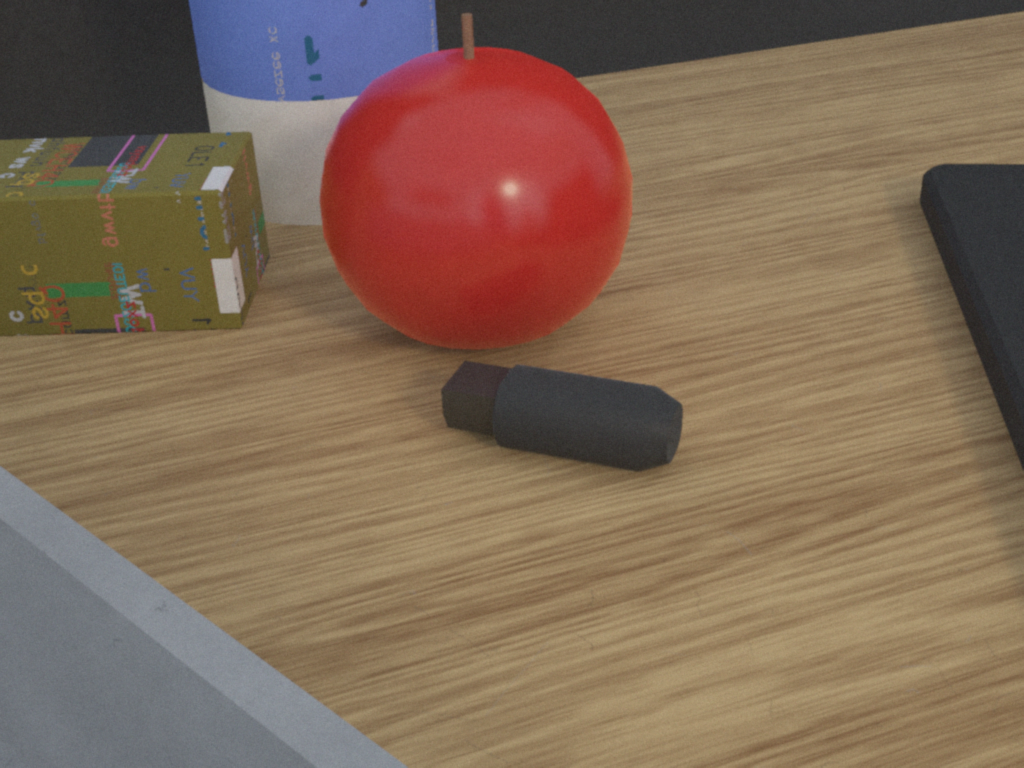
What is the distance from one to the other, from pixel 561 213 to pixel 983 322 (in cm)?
10.8

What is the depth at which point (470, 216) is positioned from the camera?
0.28 m

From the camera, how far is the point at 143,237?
1.079 ft

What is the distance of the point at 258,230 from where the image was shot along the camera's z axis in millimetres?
366

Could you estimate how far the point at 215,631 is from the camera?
0.475 feet

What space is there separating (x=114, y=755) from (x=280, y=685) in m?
0.05

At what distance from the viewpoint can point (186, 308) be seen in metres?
0.34

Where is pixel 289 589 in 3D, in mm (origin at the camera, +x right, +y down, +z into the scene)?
(-43, 40, 249)

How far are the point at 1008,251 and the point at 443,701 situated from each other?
0.21 meters

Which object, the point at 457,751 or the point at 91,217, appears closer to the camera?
the point at 457,751

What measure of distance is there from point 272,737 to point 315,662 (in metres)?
0.10

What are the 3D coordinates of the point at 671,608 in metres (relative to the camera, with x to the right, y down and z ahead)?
(0.030, 0.042, 0.240)

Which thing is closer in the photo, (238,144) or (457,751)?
(457,751)

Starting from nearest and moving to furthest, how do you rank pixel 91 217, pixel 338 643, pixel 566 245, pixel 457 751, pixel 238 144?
pixel 457 751 < pixel 338 643 < pixel 566 245 < pixel 91 217 < pixel 238 144

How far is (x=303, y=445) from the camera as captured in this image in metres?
0.29

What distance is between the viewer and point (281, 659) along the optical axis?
23.2 cm

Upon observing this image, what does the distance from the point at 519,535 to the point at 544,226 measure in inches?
2.83

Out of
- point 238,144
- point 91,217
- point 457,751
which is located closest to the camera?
point 457,751

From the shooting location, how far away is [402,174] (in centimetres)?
28.6

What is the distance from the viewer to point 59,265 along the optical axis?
1.092 ft

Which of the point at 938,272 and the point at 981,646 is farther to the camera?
the point at 938,272

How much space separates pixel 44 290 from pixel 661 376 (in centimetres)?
16.3

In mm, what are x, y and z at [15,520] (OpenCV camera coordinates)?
(-64, 18, 165)
